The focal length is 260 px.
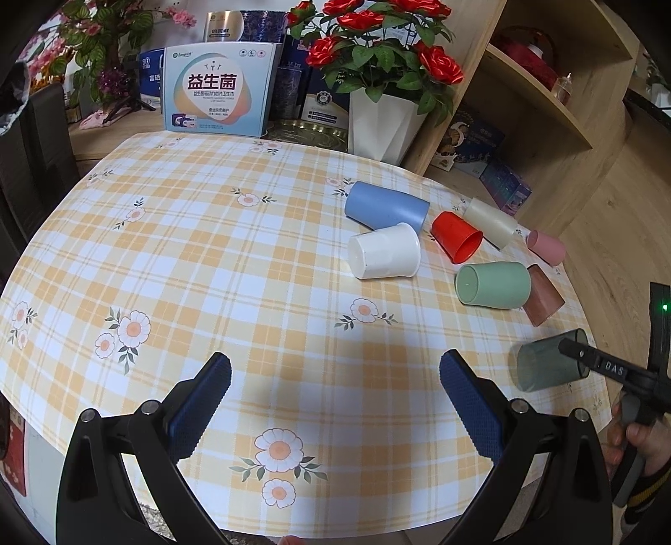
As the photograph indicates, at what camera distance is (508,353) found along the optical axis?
11.66 inches

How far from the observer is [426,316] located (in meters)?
0.297

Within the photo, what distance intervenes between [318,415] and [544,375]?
275mm

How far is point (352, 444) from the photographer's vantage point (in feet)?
0.624

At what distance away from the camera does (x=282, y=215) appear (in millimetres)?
339

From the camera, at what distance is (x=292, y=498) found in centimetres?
14.9

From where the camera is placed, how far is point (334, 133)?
63.2 cm

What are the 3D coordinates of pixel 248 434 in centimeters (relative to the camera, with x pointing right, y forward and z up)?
(-6.9, 17.4, -12.7)

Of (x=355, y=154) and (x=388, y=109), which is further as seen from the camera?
(x=355, y=154)

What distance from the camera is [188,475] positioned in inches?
5.35

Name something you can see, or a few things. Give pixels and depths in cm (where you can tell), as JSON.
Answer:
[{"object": "checked tablecloth", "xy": [209, 260], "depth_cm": 26.6}, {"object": "wooden shelf", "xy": [545, 105]}, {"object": "rose pot", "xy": [384, 122], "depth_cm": 42.6}, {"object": "teal cup", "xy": [545, 366], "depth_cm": 22.5}]

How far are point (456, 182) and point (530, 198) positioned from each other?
10.04 inches

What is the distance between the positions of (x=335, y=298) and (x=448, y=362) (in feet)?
0.602

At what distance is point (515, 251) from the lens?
0.481 m

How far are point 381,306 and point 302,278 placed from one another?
0.093 m

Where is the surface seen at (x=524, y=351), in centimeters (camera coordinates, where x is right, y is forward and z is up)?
(25.6, 26.6, -9.8)

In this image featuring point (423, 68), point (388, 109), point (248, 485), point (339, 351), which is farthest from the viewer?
point (388, 109)

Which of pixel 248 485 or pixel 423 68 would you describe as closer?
pixel 248 485
